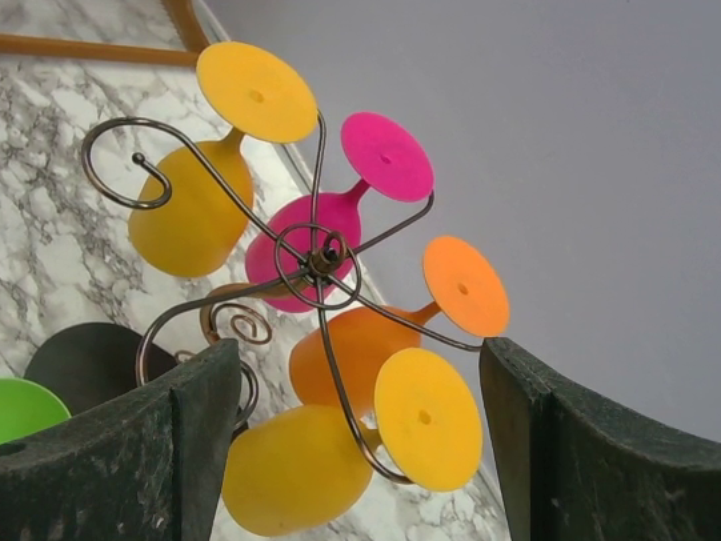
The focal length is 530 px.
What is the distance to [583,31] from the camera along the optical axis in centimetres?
53.1

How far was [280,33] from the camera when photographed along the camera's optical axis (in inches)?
31.28

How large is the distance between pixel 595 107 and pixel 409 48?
0.246 metres

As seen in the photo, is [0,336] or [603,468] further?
[0,336]

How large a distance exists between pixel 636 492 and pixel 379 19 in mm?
714

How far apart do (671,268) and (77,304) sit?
60.9 centimetres

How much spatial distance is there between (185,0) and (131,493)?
2.771 ft

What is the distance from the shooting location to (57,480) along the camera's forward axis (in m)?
0.065

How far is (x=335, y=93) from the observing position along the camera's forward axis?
0.761 meters

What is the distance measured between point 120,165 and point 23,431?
0.373 metres

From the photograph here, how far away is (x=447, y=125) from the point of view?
0.659 metres

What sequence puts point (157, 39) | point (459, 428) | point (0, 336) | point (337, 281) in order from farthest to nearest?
point (157, 39)
point (0, 336)
point (337, 281)
point (459, 428)

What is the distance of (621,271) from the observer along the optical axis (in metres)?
0.568

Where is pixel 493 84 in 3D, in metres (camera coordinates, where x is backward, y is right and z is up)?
(-0.607, 0.155, 0.216)

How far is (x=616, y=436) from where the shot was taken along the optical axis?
7.4 cm

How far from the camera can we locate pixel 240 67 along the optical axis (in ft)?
1.049

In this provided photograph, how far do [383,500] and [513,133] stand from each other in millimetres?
463

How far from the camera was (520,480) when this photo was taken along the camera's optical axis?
109 millimetres

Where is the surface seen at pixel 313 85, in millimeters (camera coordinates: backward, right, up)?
(-781, -68, 272)

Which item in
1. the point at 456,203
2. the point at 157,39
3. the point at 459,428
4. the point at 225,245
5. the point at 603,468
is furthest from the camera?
the point at 157,39

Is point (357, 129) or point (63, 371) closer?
point (357, 129)

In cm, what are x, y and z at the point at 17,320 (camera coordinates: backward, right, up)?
(-49.4, -31.6, -4.6)

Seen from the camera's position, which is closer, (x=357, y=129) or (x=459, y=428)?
(x=459, y=428)
